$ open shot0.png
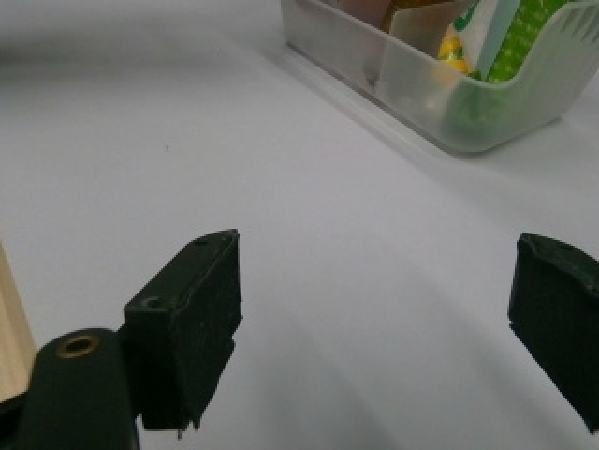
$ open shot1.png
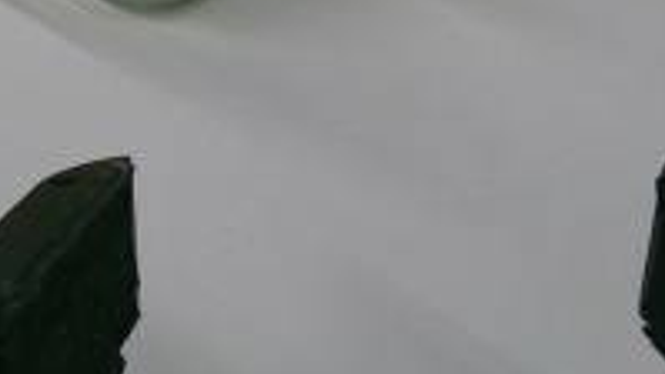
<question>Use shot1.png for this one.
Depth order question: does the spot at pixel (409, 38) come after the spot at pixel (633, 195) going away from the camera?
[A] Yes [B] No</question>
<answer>[A]</answer>
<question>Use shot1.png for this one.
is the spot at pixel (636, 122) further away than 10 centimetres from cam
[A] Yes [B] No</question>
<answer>[A]</answer>
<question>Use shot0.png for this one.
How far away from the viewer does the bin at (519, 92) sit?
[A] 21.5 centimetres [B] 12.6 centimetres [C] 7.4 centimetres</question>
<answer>[A]</answer>
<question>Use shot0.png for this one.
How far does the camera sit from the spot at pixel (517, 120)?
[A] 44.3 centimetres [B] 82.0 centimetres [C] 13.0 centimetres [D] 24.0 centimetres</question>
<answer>[D]</answer>
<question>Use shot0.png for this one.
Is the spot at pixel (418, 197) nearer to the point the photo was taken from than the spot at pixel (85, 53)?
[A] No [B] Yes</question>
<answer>[B]</answer>
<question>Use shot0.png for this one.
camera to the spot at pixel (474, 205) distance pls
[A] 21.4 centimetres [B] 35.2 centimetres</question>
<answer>[A]</answer>
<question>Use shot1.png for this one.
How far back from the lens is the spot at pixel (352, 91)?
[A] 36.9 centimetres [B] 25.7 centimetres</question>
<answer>[B]</answer>
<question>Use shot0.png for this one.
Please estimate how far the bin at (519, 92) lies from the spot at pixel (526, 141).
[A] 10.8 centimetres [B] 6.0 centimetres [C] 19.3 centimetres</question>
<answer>[B]</answer>
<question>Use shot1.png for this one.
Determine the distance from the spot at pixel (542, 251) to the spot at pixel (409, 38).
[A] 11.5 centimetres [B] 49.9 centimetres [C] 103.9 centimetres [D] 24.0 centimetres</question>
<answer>[A]</answer>
